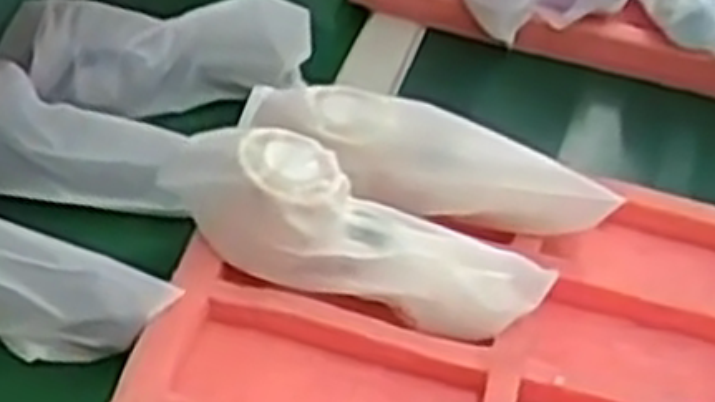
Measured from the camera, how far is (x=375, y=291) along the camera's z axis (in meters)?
0.602

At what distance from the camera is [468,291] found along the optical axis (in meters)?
0.599

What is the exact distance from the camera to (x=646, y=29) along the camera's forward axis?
0.887 meters

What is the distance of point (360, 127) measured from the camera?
0.658m

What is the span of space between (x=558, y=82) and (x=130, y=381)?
0.475 meters

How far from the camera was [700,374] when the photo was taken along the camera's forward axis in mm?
633

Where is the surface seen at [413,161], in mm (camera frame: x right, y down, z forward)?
(29, -20, 648)

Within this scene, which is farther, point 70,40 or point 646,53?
point 646,53

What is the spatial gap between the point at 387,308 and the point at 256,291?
0.216 feet

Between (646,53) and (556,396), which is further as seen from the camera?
(646,53)

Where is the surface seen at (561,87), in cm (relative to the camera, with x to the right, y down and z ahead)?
(14.9, -8.3, 91.6)

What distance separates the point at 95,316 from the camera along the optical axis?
574 millimetres

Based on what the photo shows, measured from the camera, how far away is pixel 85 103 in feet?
2.402

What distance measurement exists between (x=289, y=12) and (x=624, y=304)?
0.273 m

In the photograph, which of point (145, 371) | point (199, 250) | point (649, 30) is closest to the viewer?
point (145, 371)

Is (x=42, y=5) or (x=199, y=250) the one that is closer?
(x=199, y=250)

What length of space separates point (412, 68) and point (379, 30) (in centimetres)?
3.8

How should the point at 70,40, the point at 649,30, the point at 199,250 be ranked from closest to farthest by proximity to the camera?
the point at 199,250 → the point at 70,40 → the point at 649,30

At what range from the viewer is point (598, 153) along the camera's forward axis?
894mm

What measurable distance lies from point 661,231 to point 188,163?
0.283 m

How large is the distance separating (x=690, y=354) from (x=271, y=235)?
0.228m

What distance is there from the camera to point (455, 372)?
1.942ft

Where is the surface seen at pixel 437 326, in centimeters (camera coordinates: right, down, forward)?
(3.9, 6.2, 60.4)
